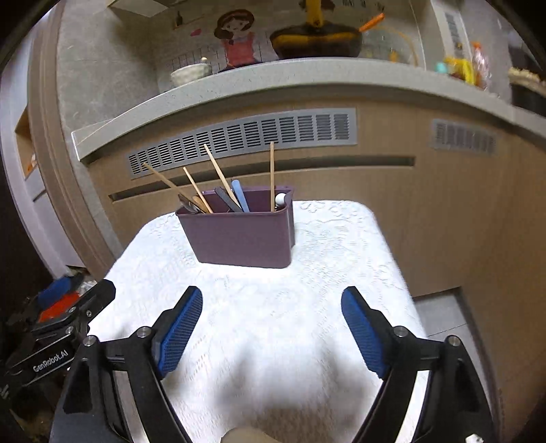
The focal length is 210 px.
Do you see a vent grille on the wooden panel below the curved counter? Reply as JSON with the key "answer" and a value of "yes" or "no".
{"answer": "yes"}
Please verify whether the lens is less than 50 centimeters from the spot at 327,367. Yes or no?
Yes
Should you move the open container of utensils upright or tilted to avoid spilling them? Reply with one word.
Upright
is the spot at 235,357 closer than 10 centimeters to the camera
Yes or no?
No
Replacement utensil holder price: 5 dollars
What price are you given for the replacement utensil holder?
5 dollars
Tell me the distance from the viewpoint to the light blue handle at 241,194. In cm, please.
Looks like 34.9 centimeters.
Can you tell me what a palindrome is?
A palindrome is a word or phrase that reads the same forwards and backwards, such as "level".
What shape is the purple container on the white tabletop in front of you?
It is roughly rectangular, like an open-topped box.
